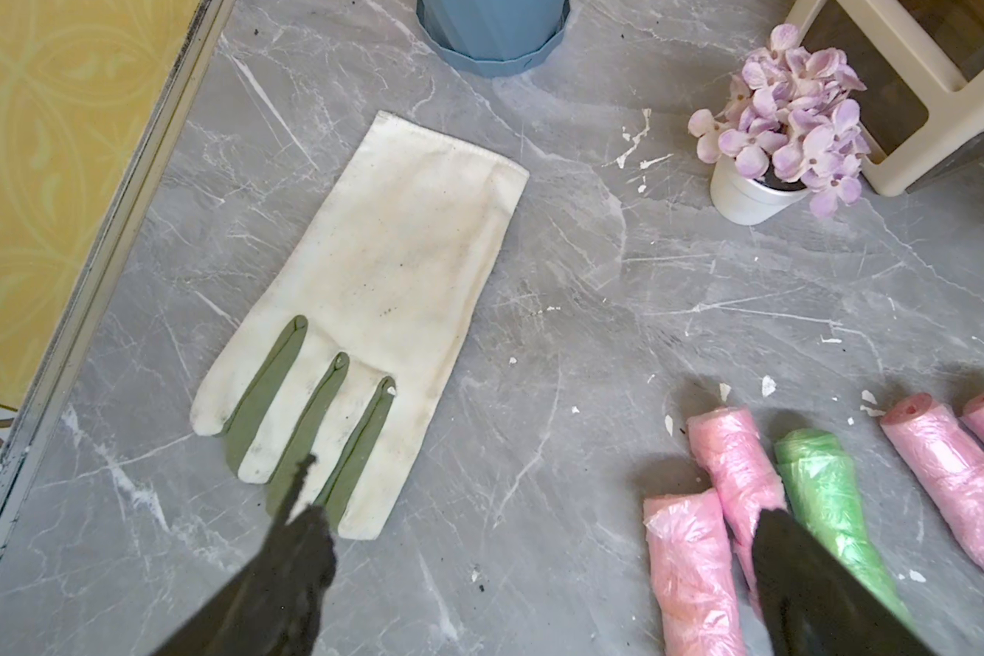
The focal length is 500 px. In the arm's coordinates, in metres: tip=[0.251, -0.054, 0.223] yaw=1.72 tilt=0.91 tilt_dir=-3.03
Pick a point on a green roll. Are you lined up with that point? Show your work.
Green roll: at (820, 493)
Where the gripper would land, going straight down: (518, 514)
Gap right in the picture ≈ 0.166 m
Gap up in the picture ≈ 0.010 m
Picture right, in the arm's axes = (cos(yaw), sin(yaw)) = (cos(1.72), sin(1.72)) = (-0.149, 0.989)
Picture up, in the arm's axes = (-sin(yaw), cos(yaw)) = (-0.989, -0.149)
Move = gap right × picture right + gap up × picture up = 0.166 × (-0.149, 0.989) + 0.010 × (-0.989, -0.149) = (-0.035, 0.163) m
Goal = tip + move = (0.251, -0.054) + (-0.035, 0.163) = (0.216, 0.109) m
Length of the move = √((-0.035)² + 0.163²) = 0.167 m
Lined up (within 0.02 m)? 0.167 ≥ 0.02, so no
